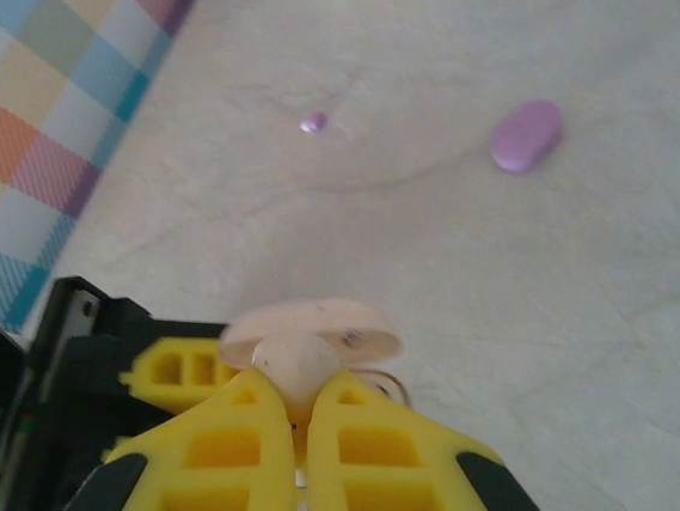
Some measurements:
Between the closed purple case at (527, 135) and the single purple earbud at (313, 121), what's the distance (cm)?
It's about 21.4 centimeters.

What depth would a depth sensor at the camera report for the closed purple case (cm)?
36.4 centimeters or so.

Verify: width of the closed purple case > 8 centimeters?
No.

What would the closed purple case measure tip to tip (cm)?
About 6.2 centimeters.

distance camera the single purple earbud
(Unit: cm)
50.0 centimeters.

